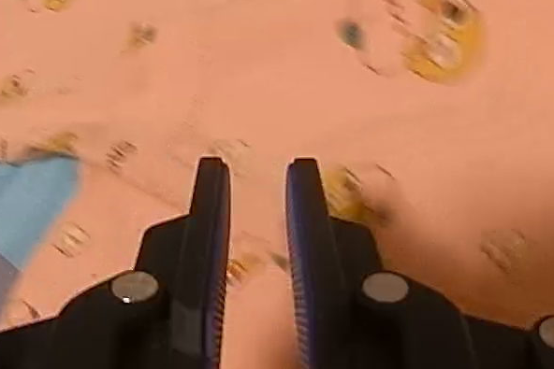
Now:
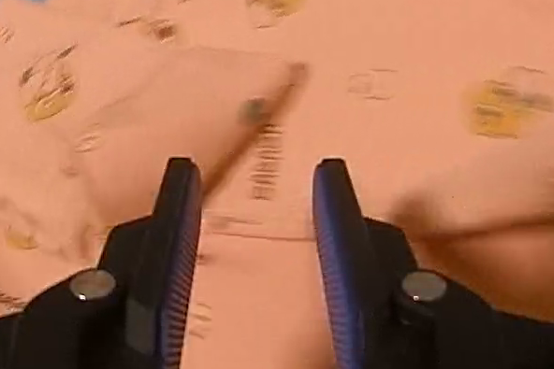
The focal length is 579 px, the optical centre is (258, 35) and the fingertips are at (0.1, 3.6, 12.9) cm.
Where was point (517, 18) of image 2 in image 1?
out of view
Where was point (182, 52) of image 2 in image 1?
[491, 51]
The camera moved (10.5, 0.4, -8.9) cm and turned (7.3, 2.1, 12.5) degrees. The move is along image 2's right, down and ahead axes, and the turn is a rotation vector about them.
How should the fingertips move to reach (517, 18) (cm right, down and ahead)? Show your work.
Same point in image 1: out of view, so can't triangulate
Depth by eye ≈ 17.7 cm
Right of the camera ≈ 8.5 cm
Down from the camera ≈ -0.6 cm
From the fingertips = (right, down, depth) - fingertips = (8.5, -0.6, 17.7) - (0.1, 3.6, 12.9) = (8.4, -4.2, 4.8) cm
Is that point where the fingertips would close? no
